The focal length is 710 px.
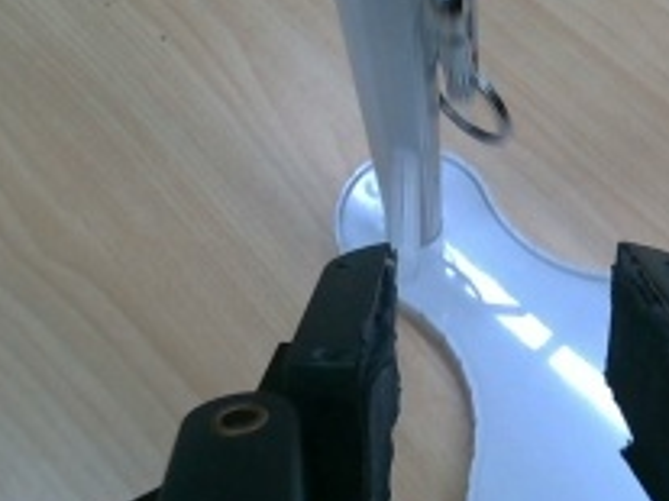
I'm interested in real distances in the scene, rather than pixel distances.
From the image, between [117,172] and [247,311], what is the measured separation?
0.08 metres

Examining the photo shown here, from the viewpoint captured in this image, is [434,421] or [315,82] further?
[315,82]

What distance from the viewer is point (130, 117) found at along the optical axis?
301 mm

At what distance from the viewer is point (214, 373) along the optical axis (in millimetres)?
260

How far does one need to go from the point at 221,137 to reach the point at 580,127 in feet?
0.47

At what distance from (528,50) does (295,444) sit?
0.25m

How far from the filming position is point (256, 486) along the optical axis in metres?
0.06

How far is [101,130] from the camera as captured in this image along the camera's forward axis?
30.2cm

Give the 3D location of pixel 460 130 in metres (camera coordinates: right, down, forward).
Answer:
(0.050, -0.047, 0.274)

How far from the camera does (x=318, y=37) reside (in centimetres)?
30.0

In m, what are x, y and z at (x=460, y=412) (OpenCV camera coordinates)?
(0.044, 0.056, 0.240)

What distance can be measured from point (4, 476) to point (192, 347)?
7.6 cm

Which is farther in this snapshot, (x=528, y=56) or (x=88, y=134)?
(x=88, y=134)

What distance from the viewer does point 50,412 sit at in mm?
266

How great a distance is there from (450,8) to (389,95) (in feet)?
0.09

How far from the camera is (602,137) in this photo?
264 millimetres

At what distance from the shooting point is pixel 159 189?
28.9 centimetres

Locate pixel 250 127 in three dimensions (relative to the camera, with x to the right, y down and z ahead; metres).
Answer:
(-0.032, -0.049, 0.291)

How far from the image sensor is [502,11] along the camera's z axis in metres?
0.29

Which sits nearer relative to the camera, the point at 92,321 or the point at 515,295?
the point at 515,295

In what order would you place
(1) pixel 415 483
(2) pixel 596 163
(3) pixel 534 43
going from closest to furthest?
(1) pixel 415 483 < (2) pixel 596 163 < (3) pixel 534 43

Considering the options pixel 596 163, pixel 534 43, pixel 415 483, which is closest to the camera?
pixel 415 483

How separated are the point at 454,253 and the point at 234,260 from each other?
84 mm
